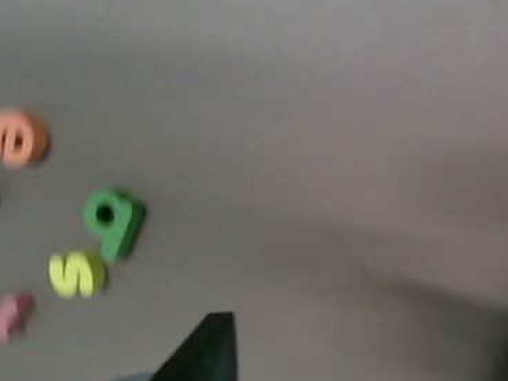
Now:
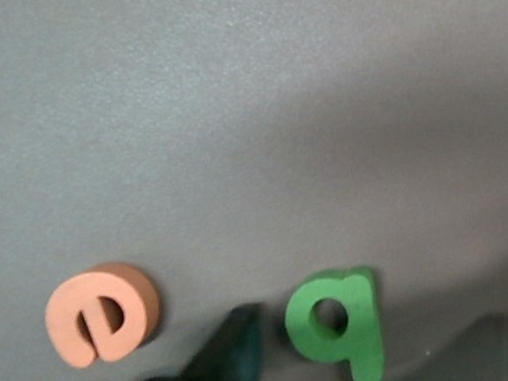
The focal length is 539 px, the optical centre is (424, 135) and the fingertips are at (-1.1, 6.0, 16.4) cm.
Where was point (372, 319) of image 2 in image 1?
[121, 229]
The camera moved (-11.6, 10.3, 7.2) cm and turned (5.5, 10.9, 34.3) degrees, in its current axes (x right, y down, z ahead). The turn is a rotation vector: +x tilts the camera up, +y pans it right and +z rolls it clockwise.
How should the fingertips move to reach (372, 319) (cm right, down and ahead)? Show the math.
Match in image 1: (121, 229)
Lens distortion: small
With the camera's turn undone = (121, 229) rotated by (-5.5, -10.9, -34.3) degrees = (106, 511)
Parallax in x = 106 − 372 = -266 px
Pixels from centre = 106 − 424 = -318 px
Depth = (focal length × move right − pixels from centre × move ahead) / parallax = (539 × (-11.6) − (-318) × 7.2) / (-266) = (-6252.4 − (-2289.6)) / (-266) = -3962.8 / (-266) = 14.9 cm
Right of the camera = (x − centre x) × depth / focal length = (372 − 424) × 14.9 / 539 = -1.4 cm
Down from the camera = (y − centre y) × depth / focal length = (319 − 135) × 14.9 / 539 = 5.1 cm
From the fingertips = (right, down, depth) − fingertips = (-1.4, 5.1, 14.9) − (-1.1, 6.0, 16.4) = (-0.3, -0.9, -1.5) cm
Is that point where the fingertips would close? maybe
